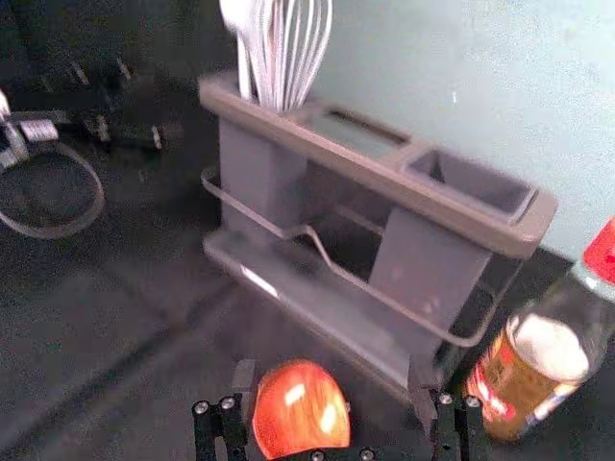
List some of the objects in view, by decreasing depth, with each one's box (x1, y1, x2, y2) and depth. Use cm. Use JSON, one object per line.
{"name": "white spoon", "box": [219, 0, 260, 100], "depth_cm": 23.0}
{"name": "bottle with red cap", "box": [464, 218, 615, 440], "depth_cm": 20.1}
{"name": "gray utensil holder", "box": [200, 75, 556, 401], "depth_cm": 19.9}

